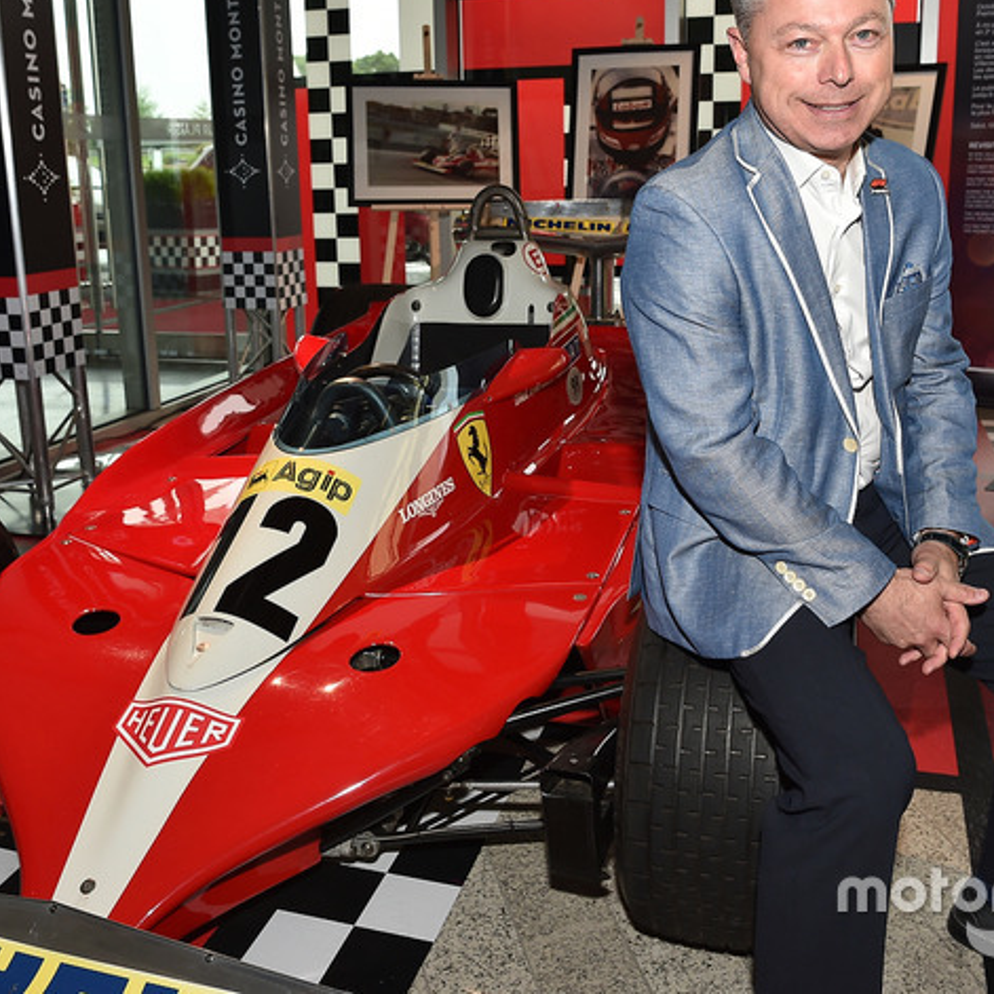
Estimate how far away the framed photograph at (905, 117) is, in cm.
474.6
